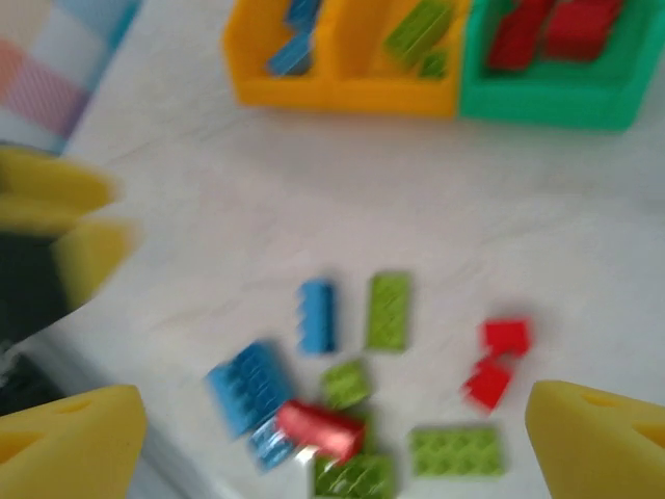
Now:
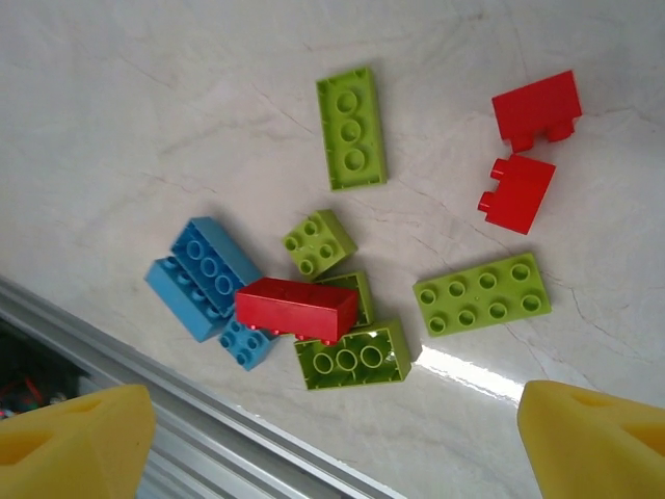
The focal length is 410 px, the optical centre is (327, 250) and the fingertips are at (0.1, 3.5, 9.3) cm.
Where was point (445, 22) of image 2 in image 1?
[459, 263]
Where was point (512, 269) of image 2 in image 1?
[479, 438]
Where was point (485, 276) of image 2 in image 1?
[460, 438]
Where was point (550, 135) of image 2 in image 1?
[513, 352]
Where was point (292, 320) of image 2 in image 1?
[318, 436]
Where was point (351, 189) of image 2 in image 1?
[377, 352]
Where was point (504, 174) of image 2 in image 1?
[483, 368]
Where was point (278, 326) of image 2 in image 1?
[307, 437]
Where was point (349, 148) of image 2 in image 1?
[382, 323]
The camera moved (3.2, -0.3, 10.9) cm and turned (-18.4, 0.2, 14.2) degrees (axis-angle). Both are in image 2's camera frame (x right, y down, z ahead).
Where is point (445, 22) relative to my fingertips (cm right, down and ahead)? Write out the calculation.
In image 1: (459, 263)
Lens distortion: small
Corrected for the turn = (459, 263) rotated by (18.4, -0.2, -14.2) degrees = (447, 94)
Disparity in y = 94 − 22 = 72 px
Pixels from centre = 94 − 250 = -156 px
Depth = (focal length × move down − pixels from centre × move ahead) / disparity = (410 × (-0.3) − (-156) × 10.9) / 72 = (-123 − (-1700.4)) / 72 = 1577.4 / 72 = 21.9 cm
Right of the camera ≈ 6.4 cm
Down from the camera ≈ -12.4 cm
Offset = (right, down, depth) − fingertips = (6.4, -12.4, 21.9) − (0.1, 3.5, 9.3) = (6.3, -15.9, 12.6) cm
Is that point where the fingertips would close? no
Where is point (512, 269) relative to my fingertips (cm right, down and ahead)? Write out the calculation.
In image 1: (479, 438)
Lens distortion: small
Corrected for the turn = (479, 438) rotated by (18.4, -0.2, -14.2) degrees = (489, 258)
Disparity in x = 489 − 512 = -23 px
Pixels from centre = 489 − 327 = 162 px
Depth = (focal length × move right − pixels from centre × move ahead) / disparity = (410 × 3.2 − 162 × 10.9) / (-23) = (1312 − 1765.8) / (-23) = -453.8 / (-23) = 19.7 cm
Right of the camera = (x − centre x) × depth / focal length = (512 − 327) × 19.7 / 410 = 8.9 cm
Down from the camera = (y − centre y) × depth / focal length = (269 − 250) × 19.7 / 410 = 0.9 cm
Offset = (right, down, depth) − fingertips = (8.9, 0.9, 19.7) − (0.1, 3.5, 9.3) = (8.8, -2.6, 10.4) cm
Is that point where the fingertips would close? no
